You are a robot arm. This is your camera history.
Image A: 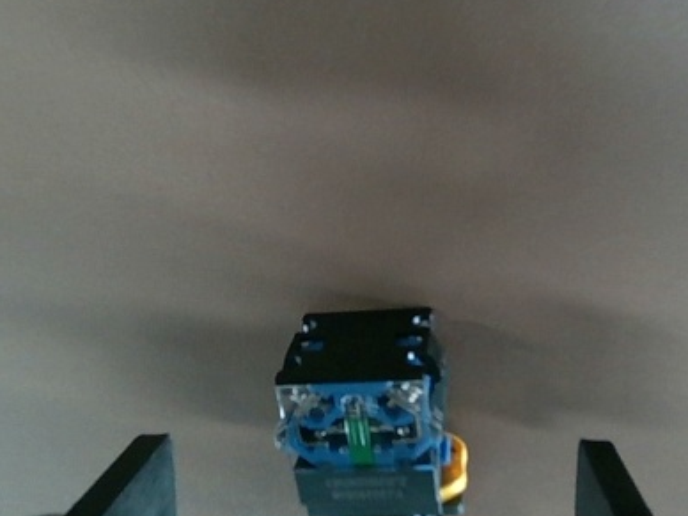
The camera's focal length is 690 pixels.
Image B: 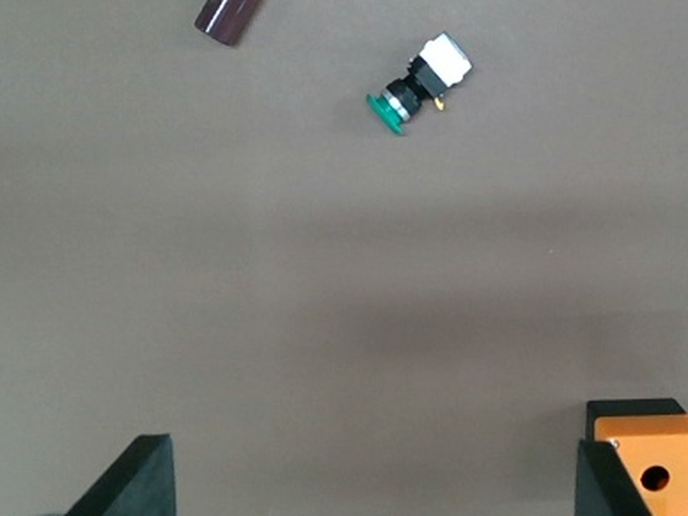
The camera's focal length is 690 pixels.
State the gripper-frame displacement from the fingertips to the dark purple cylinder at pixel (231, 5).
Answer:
Left by 12.8 cm, up by 16.5 cm, forward by 35.8 cm
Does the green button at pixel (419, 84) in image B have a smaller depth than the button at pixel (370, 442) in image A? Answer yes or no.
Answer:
No
